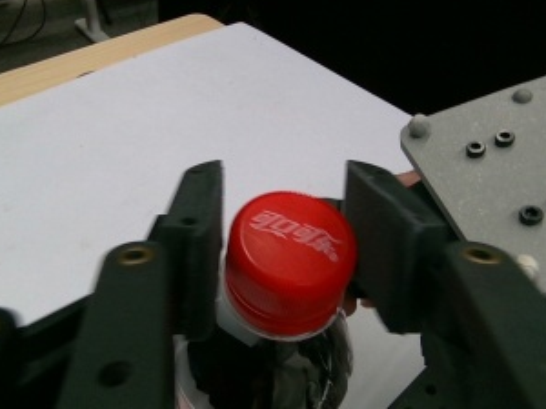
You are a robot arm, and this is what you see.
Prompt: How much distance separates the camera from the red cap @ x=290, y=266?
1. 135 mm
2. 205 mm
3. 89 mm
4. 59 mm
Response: 3

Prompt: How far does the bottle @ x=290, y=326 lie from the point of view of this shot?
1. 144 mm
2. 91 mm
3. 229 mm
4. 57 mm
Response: 2

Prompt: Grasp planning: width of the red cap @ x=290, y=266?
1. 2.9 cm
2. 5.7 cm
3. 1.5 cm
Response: 1

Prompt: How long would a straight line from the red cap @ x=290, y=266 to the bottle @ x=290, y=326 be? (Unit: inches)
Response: 0.6 in

